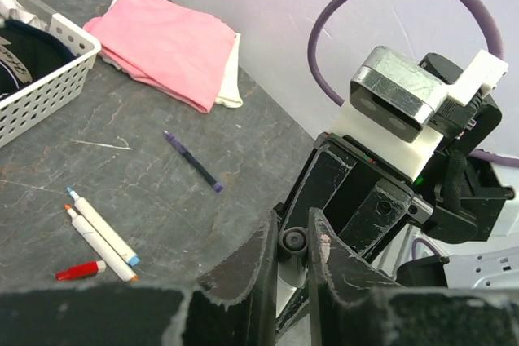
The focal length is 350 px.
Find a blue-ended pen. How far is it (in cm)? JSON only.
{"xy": [171, 139], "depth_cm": 50.7}
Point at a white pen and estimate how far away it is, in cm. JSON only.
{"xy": [82, 205], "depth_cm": 37.3}
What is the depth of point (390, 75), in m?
0.17
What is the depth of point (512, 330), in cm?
3.1
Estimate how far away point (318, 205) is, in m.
0.20
